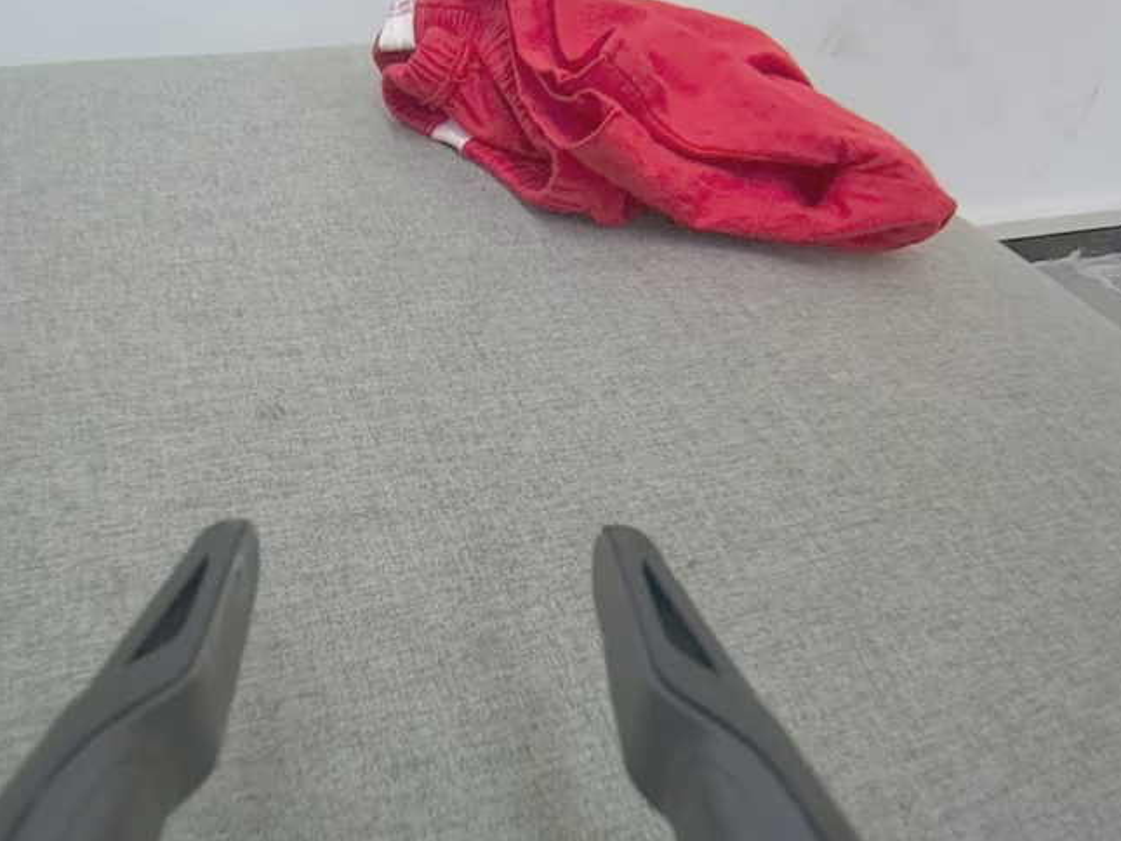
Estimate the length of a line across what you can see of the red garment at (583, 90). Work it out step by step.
True span ≈ 20.5 cm
Opposite edges: (395, 9), (927, 238)
Apparent span = √((927 - 395)² + (238 - 9)²) = 579 px
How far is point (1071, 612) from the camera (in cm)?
18.5
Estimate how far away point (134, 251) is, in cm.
24.0
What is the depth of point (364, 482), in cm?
18.8
